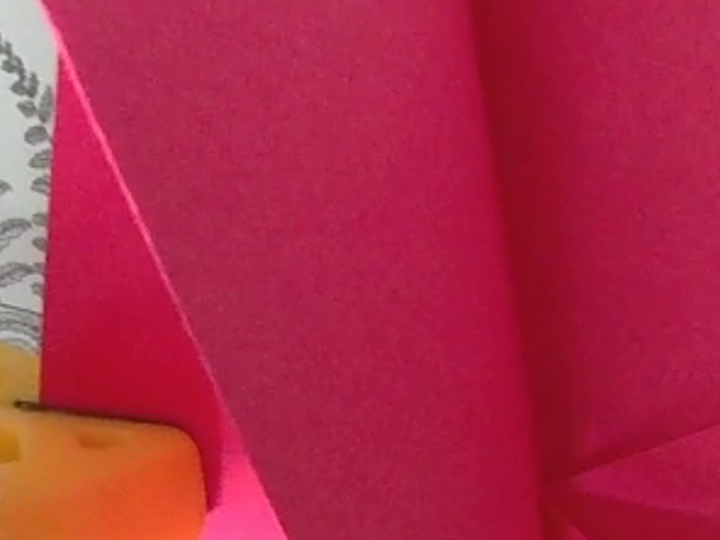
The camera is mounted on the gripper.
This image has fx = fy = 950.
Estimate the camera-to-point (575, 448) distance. 10.7 cm
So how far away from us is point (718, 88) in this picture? 9.2 cm
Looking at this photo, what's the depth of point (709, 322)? 9.5 cm
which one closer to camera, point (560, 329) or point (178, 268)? point (178, 268)
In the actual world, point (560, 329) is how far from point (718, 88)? 3.1 cm
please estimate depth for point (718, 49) 9.1 cm
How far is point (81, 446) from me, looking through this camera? 11.2 cm
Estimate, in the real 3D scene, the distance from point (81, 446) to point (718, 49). 8.2 cm
